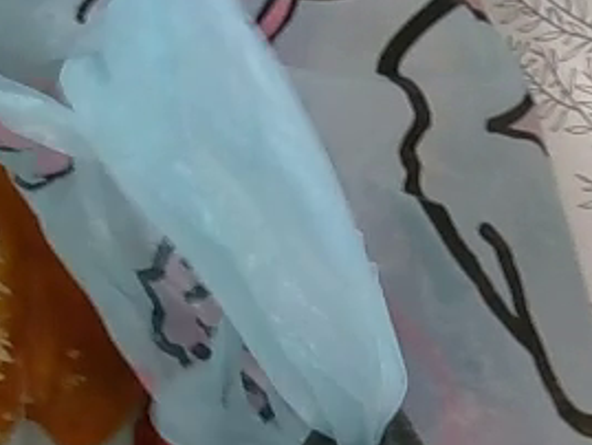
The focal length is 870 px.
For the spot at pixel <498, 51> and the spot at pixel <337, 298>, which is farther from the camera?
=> spot at pixel <498, 51>
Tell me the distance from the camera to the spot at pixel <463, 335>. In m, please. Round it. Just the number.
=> 0.17
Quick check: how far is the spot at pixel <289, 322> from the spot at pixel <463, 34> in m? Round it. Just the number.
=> 0.12
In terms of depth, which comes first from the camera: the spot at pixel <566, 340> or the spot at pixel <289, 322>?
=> spot at pixel <289, 322>
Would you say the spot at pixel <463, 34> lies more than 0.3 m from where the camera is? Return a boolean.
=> false
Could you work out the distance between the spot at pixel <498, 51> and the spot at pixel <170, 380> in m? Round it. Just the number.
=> 0.12
